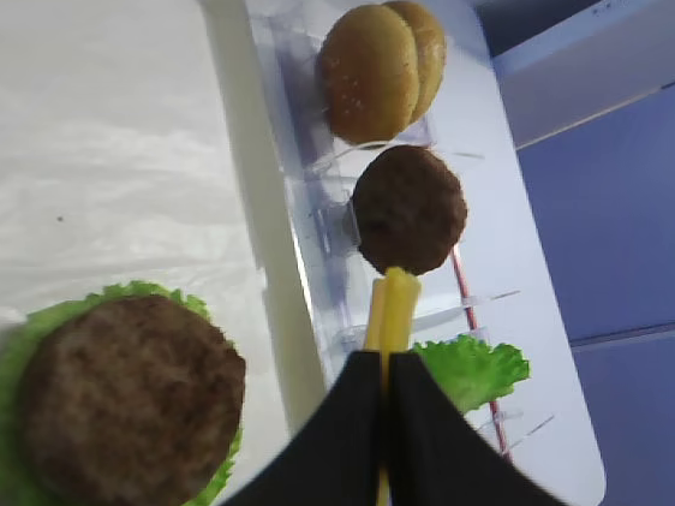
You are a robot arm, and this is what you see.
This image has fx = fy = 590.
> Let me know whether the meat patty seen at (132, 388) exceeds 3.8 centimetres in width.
yes
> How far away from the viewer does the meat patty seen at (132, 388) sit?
24.1 centimetres
